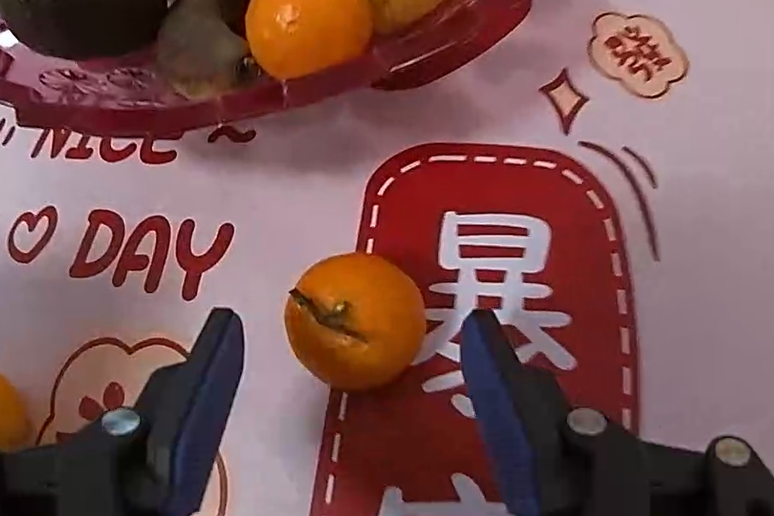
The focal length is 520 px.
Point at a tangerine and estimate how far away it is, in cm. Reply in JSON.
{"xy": [354, 320], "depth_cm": 12.9}
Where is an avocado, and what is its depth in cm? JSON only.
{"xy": [77, 4], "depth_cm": 17.1}
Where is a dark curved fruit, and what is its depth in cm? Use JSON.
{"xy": [205, 32], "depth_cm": 18.2}
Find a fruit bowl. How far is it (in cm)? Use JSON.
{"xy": [436, 41], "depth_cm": 12.9}
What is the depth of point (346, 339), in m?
0.128
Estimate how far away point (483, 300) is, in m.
0.159
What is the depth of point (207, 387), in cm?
8.5
